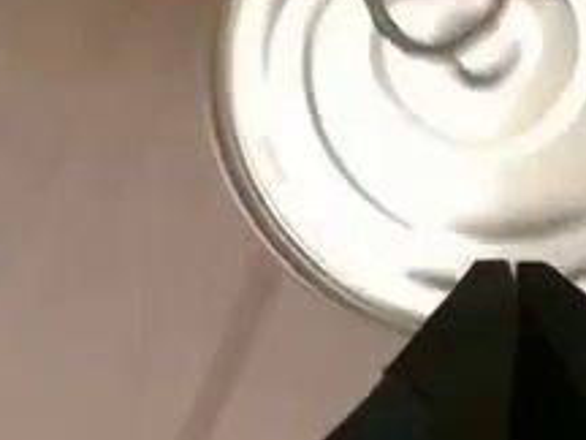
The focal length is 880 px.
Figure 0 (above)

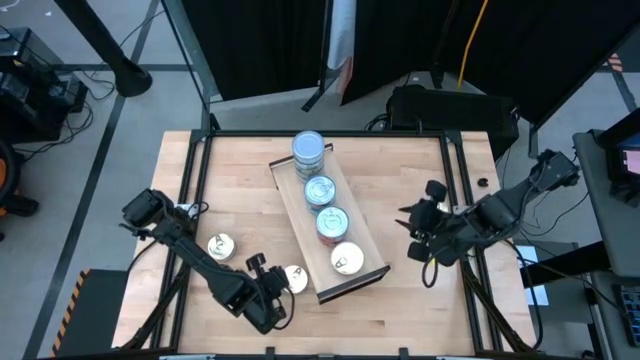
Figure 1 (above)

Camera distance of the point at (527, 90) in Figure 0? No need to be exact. Estimated at 13 cm.
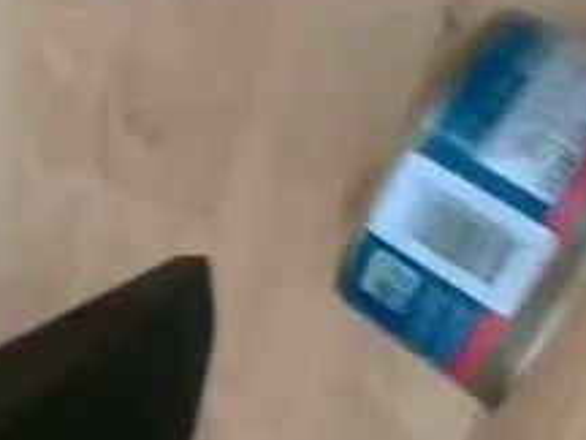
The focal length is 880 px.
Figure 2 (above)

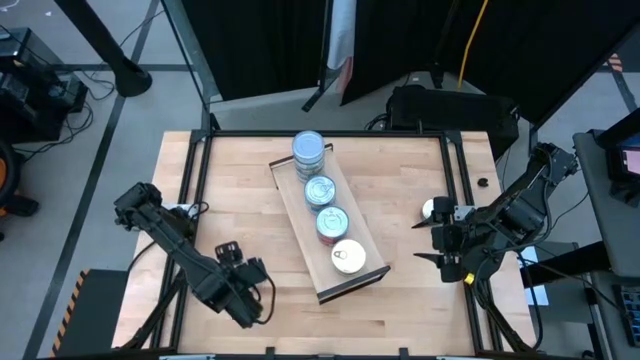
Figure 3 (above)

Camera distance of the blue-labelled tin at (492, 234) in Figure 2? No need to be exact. Somewhere near 18 cm.
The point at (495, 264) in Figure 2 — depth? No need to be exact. I'd estimate 18 cm.
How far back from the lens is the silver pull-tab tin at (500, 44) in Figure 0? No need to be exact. 13 cm.
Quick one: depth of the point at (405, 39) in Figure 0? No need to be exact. It's roughly 13 cm from the lens.
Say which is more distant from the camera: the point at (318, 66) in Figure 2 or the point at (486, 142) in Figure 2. the point at (318, 66) in Figure 2
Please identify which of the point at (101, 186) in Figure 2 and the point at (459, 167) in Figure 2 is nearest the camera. The point at (459, 167) in Figure 2 is nearer.
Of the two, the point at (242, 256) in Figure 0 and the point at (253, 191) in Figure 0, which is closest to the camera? The point at (253, 191) in Figure 0 is the nearer one.
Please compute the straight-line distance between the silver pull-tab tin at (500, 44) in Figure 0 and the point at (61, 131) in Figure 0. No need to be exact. ~10 cm
